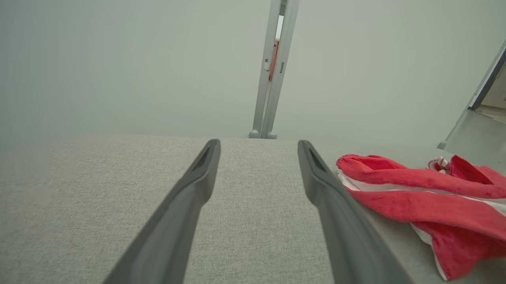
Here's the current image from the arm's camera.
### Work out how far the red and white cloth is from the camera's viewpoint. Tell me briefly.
Approximately 20.5 cm.

